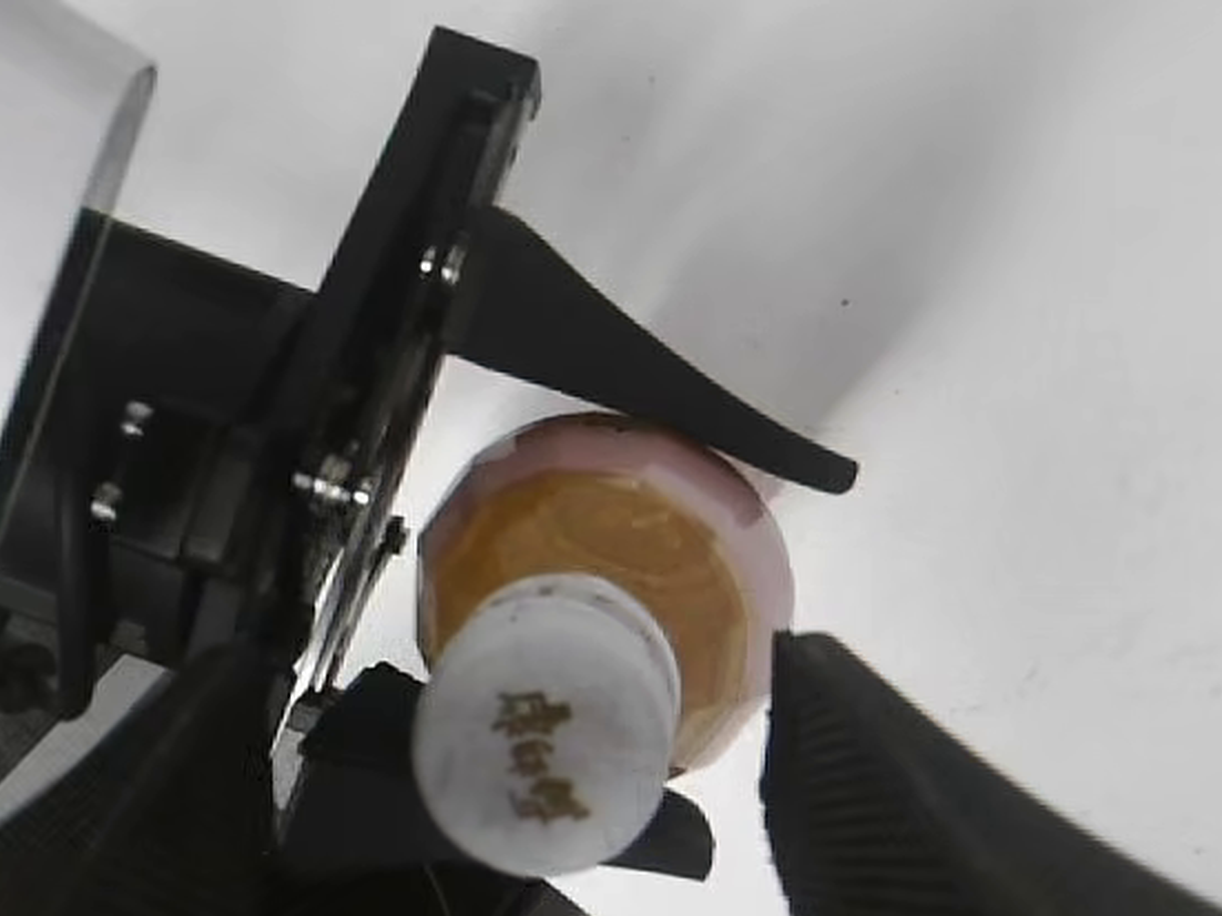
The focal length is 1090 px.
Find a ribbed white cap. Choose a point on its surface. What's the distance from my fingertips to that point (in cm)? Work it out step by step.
Where the fingertips would meet: at (520, 719), depth ≈ 12.1 cm
Ribbed white cap: at (548, 710), depth ≈ 11.2 cm
Ahead = object depth − fingertip depth = 11.2 − 12.1 = -0.9 cm
Right of the fingertips ≈ 0.3 cm
Down from the fingertips ≈ -0.3 cm
Distance = √(ahead² + right² + down²) = √((-0.9)² + 0.3² + (-0.3)²) = 1.0 cm
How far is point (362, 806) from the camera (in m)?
0.158
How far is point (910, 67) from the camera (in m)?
0.295
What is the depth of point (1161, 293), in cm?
29.1
